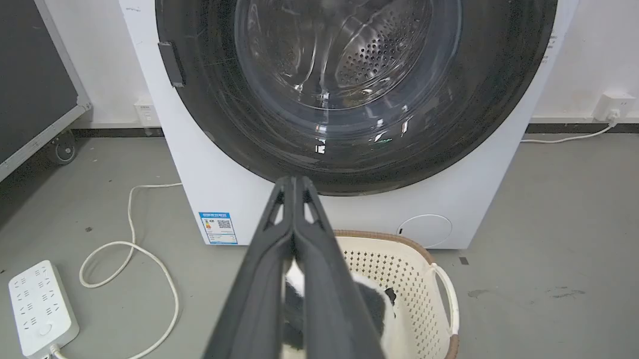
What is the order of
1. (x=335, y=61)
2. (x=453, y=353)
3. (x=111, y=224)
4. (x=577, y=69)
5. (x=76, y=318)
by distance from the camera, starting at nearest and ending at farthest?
(x=453, y=353), (x=335, y=61), (x=76, y=318), (x=111, y=224), (x=577, y=69)

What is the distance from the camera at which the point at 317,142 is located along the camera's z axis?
488mm

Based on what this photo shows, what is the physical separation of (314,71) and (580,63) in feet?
3.222

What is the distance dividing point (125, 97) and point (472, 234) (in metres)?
1.211

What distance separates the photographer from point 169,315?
0.591 metres

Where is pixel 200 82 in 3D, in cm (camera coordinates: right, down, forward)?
(-17.3, -14.1, 40.9)

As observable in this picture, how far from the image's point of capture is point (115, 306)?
0.608m

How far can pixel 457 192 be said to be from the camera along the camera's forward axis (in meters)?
0.568

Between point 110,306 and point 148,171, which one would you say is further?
point 148,171

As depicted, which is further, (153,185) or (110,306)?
(153,185)

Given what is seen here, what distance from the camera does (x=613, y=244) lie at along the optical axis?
2.363ft

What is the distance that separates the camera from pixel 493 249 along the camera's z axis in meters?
0.721

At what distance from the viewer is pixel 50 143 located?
0.958 meters

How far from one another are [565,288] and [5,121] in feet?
4.905

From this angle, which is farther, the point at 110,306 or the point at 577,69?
the point at 577,69

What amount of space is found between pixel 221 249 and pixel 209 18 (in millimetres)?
529

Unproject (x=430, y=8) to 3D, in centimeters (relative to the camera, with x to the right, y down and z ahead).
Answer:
(15.5, -23.9, 40.2)

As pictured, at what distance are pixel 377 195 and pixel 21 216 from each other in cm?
106.6

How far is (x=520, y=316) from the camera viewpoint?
0.599m

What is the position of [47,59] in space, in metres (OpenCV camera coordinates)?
(-0.896, -0.395, 0.863)

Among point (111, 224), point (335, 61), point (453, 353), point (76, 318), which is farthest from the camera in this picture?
point (111, 224)

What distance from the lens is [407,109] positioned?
1.527 feet

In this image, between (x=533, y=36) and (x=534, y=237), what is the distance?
576mm
